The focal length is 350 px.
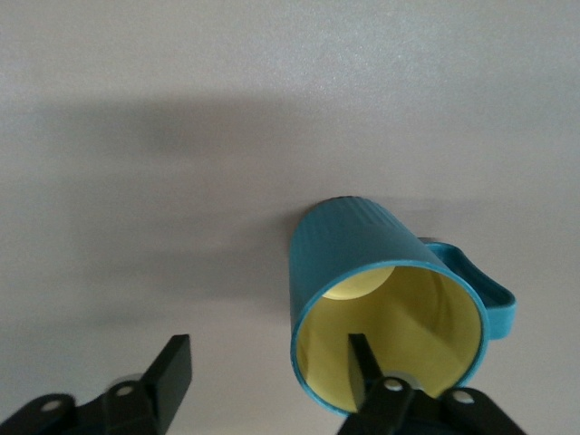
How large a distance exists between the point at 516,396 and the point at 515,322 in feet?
0.243

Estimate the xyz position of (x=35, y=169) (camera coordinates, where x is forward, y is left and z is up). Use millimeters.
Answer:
(200, 147, 29)

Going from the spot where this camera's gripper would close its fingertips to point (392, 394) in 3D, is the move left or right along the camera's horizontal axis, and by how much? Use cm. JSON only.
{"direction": "right", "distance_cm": 4.1}

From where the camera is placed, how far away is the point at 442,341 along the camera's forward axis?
0.558 ft

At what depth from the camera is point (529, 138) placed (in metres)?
0.209

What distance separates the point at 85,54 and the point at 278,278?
0.167m

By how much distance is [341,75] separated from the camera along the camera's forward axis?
7.54 inches

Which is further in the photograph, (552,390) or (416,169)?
(552,390)

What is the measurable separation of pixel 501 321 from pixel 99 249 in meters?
0.226

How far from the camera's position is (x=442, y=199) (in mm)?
219

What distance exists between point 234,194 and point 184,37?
0.088 m

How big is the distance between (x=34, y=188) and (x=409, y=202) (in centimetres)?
22.4

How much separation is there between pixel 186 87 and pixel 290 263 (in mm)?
113

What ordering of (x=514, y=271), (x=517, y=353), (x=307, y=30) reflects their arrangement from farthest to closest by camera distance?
(x=517, y=353) > (x=514, y=271) > (x=307, y=30)

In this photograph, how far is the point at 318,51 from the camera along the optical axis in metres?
0.187

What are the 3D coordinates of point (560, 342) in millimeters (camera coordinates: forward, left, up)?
(263, -203, -93)

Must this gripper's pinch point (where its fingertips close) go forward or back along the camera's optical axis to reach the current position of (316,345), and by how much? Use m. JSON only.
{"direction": "forward", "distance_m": 0.028}

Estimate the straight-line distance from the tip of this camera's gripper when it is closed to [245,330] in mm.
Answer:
86

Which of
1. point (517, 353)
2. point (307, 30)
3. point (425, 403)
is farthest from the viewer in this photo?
point (517, 353)

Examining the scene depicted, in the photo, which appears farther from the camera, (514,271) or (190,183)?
(514,271)

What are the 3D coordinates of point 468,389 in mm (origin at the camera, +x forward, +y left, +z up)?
(104, -53, -51)

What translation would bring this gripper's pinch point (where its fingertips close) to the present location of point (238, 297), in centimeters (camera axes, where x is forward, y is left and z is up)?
(7.1, 2.5, 0.7)

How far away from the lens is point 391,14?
0.182 metres

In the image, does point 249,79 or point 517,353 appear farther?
point 517,353

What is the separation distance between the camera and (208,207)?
0.699 feet

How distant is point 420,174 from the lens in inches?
8.38

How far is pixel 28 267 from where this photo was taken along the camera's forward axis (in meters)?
0.220
